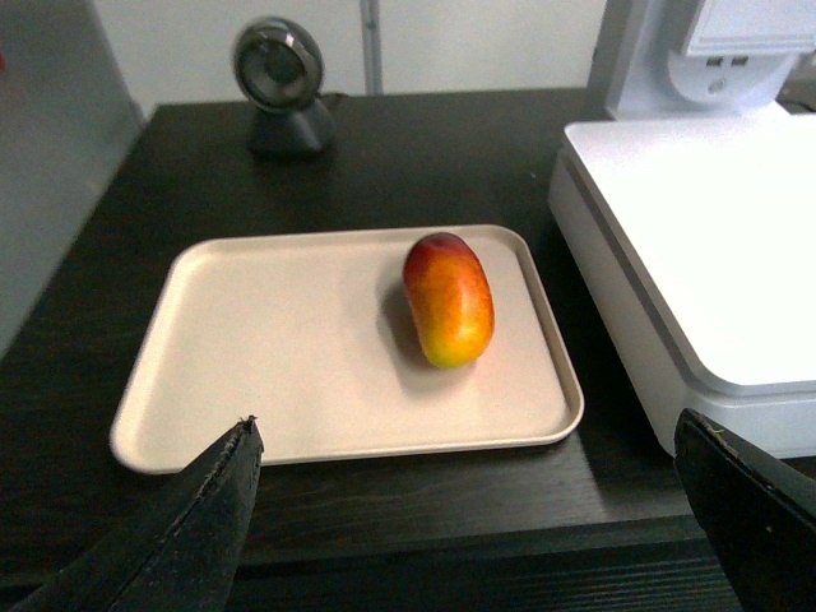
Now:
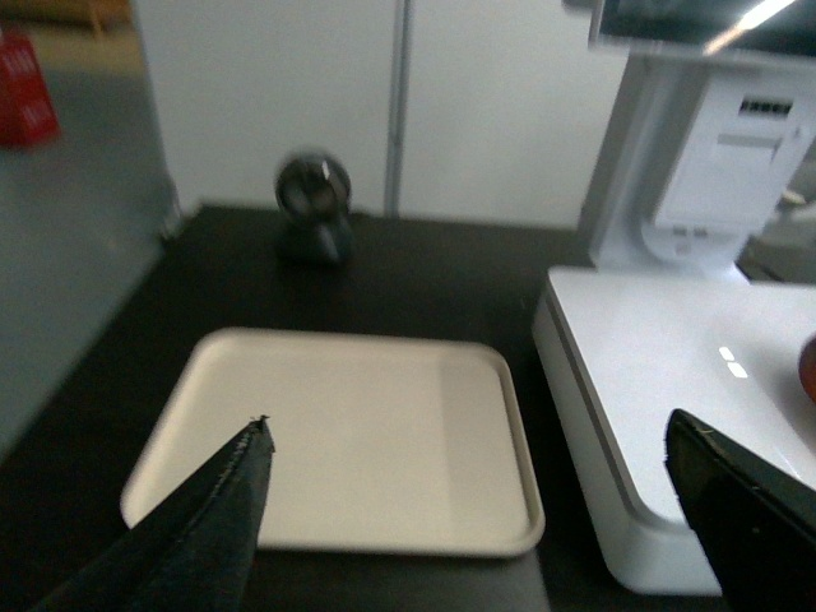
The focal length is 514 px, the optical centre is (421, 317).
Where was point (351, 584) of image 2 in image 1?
[378, 492]
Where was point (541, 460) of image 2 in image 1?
[573, 339]
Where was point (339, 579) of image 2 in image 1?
[365, 489]
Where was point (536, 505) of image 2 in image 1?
[573, 388]
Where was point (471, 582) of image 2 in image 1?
[509, 475]
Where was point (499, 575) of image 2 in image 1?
[539, 465]
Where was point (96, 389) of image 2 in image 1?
[70, 320]
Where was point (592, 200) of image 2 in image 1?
[605, 39]
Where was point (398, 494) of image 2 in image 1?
[418, 392]
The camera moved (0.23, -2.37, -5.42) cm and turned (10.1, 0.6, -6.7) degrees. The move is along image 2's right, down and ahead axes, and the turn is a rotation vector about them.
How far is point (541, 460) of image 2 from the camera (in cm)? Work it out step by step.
In image 1: (573, 339)
Lens distortion: small
Without the rotation = (573, 339) rotated by (-10.1, -0.6, 6.7) degrees = (562, 449)
Disparity in x = 562 − 541 = 21 px
Pixels from centre = 562 − 421 = 141 px
Depth = (focal length × move right − pixels from centre × move ahead) / disparity = (514 × 0.23 − 141 × (-5.42)) / 21 = (118.22 − (-764.22)) / 21 = 882.44 / 21 = 42.0 cm
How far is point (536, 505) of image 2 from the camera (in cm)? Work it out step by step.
In image 1: (573, 388)
Lens distortion: small
Without the rotation = (573, 388) rotated by (-10.1, -0.6, 6.7) degrees = (559, 501)
Disparity in x = 559 − 536 = 23 px
Pixels from centre = 559 − 421 = 138 px
Depth = (focal length × move right − pixels from centre × move ahead) / disparity = (514 × 0.23 − 138 × (-5.42)) / 23 = (118.22 − (-747.96)) / 23 = 866.18 / 23 = 37.7 cm
